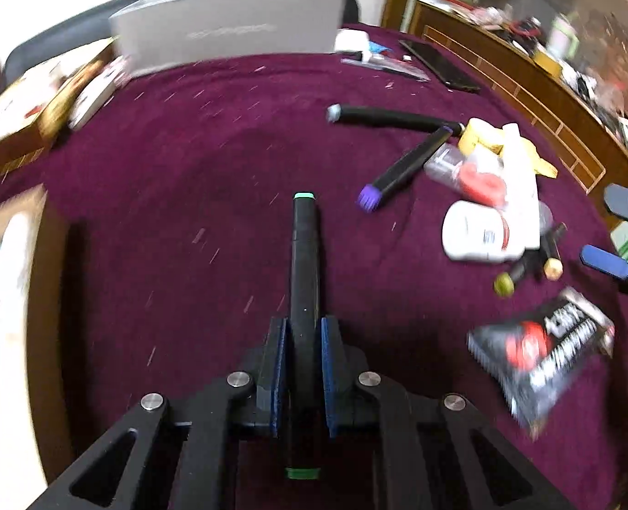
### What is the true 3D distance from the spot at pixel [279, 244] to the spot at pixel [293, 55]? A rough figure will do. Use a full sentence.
The distance of the spot at pixel [279, 244] from the spot at pixel [293, 55] is about 29cm.

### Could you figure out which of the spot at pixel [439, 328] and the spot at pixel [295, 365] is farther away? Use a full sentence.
Of the pair the spot at pixel [439, 328] and the spot at pixel [295, 365], the one farther out is the spot at pixel [439, 328].

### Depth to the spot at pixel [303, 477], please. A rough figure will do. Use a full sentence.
In camera coordinates, the spot at pixel [303, 477] has a depth of 9cm.

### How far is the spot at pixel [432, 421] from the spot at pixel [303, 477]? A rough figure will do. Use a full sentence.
A straight line from the spot at pixel [432, 421] to the spot at pixel [303, 477] would be 7cm long.

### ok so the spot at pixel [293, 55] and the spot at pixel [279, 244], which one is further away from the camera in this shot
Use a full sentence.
From the camera's viewpoint, the farther of the spot at pixel [293, 55] and the spot at pixel [279, 244] is the spot at pixel [293, 55].

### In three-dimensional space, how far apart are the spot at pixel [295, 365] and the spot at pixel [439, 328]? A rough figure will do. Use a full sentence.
The real-world distance between the spot at pixel [295, 365] and the spot at pixel [439, 328] is approximately 8cm.

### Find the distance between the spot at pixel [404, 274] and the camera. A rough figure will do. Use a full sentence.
From the viewpoint of this photo, the spot at pixel [404, 274] is 16cm away.

